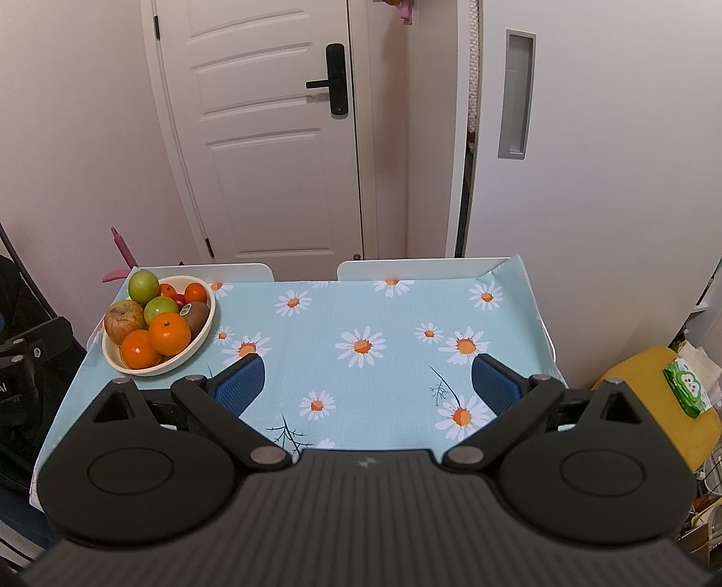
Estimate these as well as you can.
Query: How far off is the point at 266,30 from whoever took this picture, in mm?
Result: 939 mm
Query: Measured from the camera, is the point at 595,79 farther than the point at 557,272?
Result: no
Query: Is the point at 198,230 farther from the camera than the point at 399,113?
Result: yes
